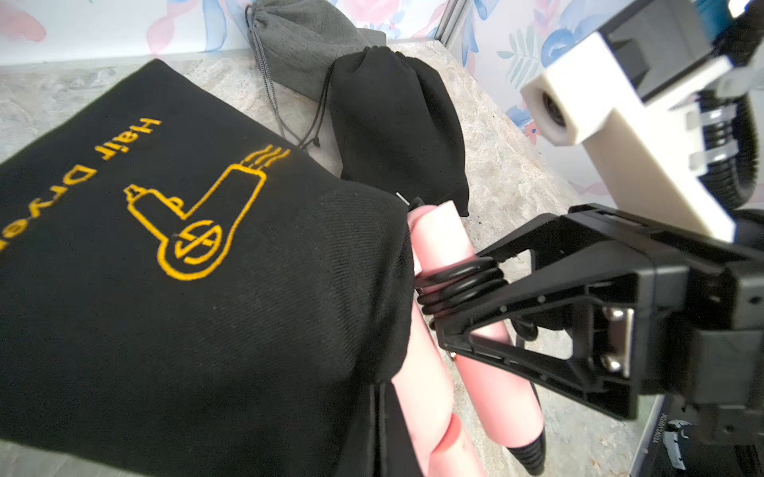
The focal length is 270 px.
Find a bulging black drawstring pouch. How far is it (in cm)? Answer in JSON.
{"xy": [396, 125], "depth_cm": 27.3}
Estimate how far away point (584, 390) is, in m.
0.10
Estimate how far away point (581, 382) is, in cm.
10.2
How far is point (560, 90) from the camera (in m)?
0.10
